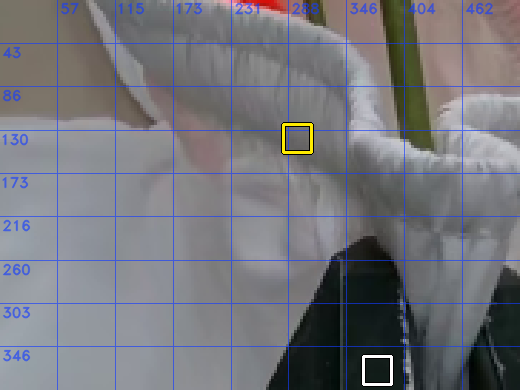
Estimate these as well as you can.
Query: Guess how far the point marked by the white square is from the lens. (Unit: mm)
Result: 62
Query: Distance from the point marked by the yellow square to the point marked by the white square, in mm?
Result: 46
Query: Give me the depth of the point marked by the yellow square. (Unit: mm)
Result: 102
